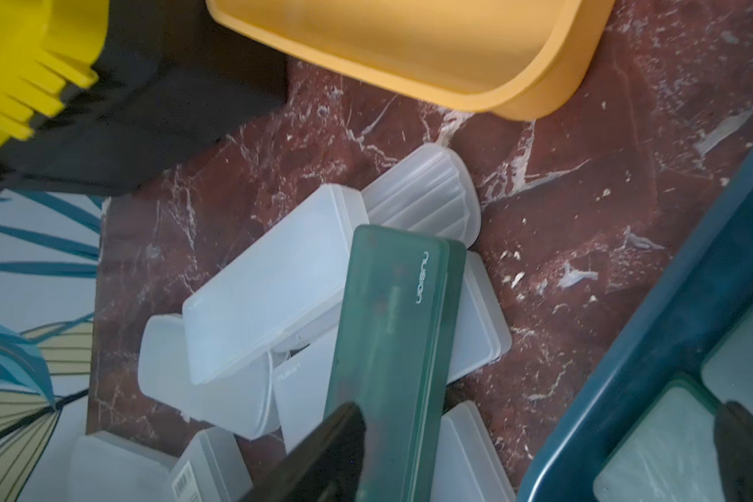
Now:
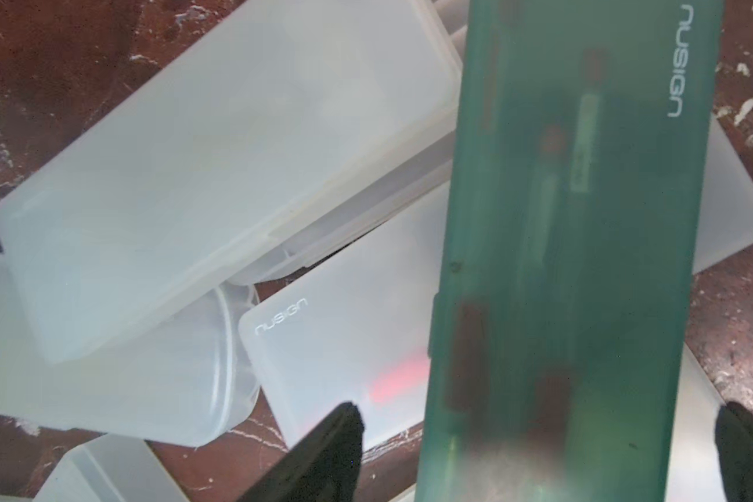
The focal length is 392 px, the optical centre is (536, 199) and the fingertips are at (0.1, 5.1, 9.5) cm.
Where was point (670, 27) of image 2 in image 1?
[419, 261]
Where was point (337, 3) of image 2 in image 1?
[315, 225]
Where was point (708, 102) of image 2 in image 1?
[438, 295]
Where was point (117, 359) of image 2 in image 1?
[223, 384]
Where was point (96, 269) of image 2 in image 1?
[216, 339]
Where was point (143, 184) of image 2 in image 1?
[238, 300]
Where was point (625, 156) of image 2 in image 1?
[403, 318]
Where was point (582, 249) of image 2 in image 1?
[387, 360]
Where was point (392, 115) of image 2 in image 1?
[332, 280]
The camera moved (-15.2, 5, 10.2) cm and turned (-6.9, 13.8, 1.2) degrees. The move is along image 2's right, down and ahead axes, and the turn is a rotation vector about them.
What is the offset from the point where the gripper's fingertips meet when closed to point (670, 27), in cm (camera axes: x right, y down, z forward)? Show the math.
In image 1: (419, 261)
Lens distortion: small
With the camera's turn undone = (419, 261) rotated by (6.9, -13.8, -1.2) degrees = (309, 221)
Shift in x = 309 - 670 = -361 px
Pixels from centre = 309 - 536 = -227 px
Depth = (focal length * move right - pixels from centre * move ahead) / shift = (392 * (-15.2) - (-227) * 10.2) / (-361) = (-5958.4 - (-2315.4)) / (-361) = -3643 / (-361) = 10.1 cm
Right of the camera ~ 3.5 cm
Down from the camera ~ -4.1 cm
Offset = (right, down, depth) - fingertips = (3.5, -4.1, 10.1) - (0.1, 5.1, 9.5) = (3.4, -9.2, 0.6) cm
Between the fingers? no
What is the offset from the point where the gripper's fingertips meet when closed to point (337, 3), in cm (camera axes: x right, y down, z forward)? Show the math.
In image 1: (315, 225)
Lens distortion: small, but non-square pixels can throw off triangulation
Estimated depth ~ 13.1 cm
Right of the camera ~ -6.6 cm
Down from the camera ~ -6.1 cm
Offset = (right, down, depth) - fingertips = (-6.6, -6.1, 13.1) - (0.1, 5.1, 9.5) = (-6.7, -11.2, 3.6) cm
Between the fingers? no
